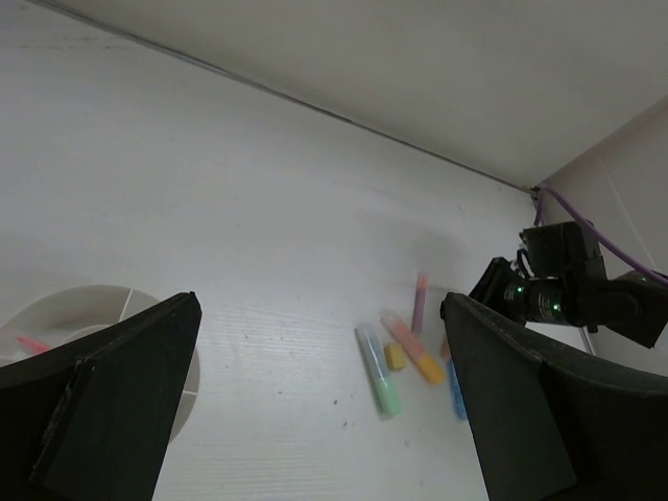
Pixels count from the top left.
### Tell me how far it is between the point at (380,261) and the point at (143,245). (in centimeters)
Approx. 32.8 cm.

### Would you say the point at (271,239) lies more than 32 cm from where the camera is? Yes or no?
Yes.

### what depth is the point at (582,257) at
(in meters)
Approx. 0.435 m.

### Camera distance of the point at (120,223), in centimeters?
Approx. 45.0 cm.

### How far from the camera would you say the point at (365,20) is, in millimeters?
Approx. 598 mm.

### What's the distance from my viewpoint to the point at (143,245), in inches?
Approx. 17.8 in.

